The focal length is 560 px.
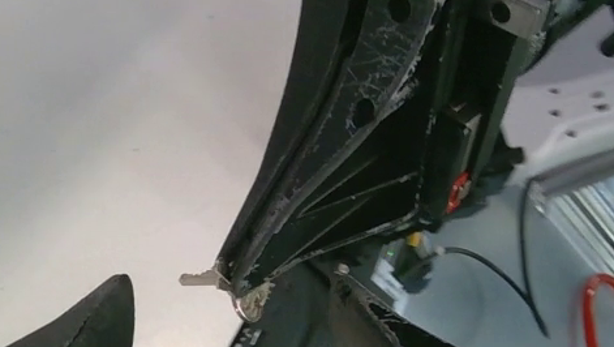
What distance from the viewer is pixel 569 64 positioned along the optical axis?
43.5 centimetres

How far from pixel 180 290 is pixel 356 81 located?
248 millimetres

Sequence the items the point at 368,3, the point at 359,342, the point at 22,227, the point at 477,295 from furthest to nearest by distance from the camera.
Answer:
the point at 477,295 → the point at 22,227 → the point at 368,3 → the point at 359,342

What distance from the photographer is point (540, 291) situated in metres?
0.701

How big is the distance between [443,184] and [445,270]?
15.67 inches

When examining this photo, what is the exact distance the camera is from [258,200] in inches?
7.74

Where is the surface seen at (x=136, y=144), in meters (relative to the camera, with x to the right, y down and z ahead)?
(-0.125, -0.021, 0.400)

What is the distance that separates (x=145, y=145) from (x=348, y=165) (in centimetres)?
24.7

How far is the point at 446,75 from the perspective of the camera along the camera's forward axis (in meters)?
0.182

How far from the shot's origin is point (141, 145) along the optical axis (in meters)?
0.404

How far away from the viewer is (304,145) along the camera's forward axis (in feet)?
0.628

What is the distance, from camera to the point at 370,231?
224 millimetres

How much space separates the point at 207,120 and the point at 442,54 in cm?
30.9

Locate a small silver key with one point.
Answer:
(205, 279)

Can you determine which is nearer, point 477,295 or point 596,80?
point 596,80

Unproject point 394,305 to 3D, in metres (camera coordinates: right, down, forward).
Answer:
(0.077, 0.120, 0.512)

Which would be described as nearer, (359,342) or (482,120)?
(359,342)

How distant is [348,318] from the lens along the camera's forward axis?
121 millimetres
